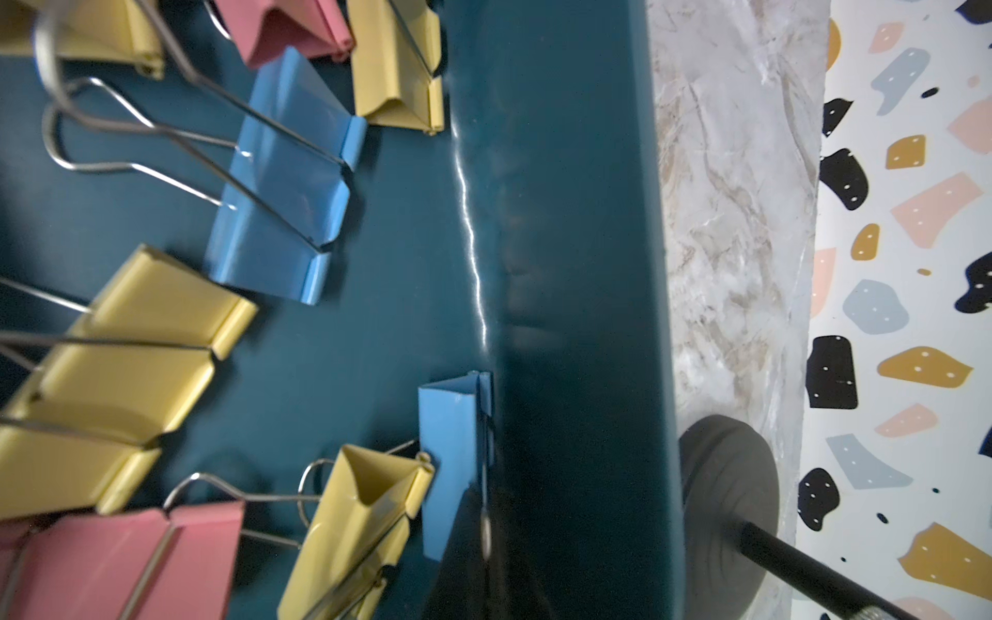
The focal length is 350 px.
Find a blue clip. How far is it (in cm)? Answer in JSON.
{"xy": [260, 257], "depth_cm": 8.0}
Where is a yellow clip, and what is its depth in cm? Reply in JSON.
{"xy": [398, 87], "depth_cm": 8.9}
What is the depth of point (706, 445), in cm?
18.7
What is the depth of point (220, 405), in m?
0.090
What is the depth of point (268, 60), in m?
0.085
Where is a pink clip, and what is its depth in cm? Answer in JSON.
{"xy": [266, 24], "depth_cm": 7.9}
